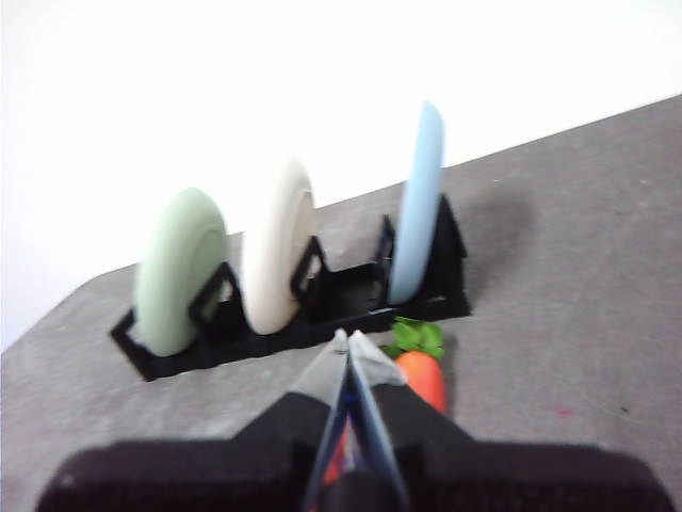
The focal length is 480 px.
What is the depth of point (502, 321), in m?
0.43
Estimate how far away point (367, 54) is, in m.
0.73
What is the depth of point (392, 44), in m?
0.72
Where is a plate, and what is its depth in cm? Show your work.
Position in the image: (188, 244)
Edge pixels: (148, 349), (208, 197)
Size in pixels = √((208 − 148)² + (349 − 197)²) = 163 px
Real size ≈ 17.6 cm
Distance = focal length × real size / size in pixels = 480 × 17.6 / 163 = 51.8 cm
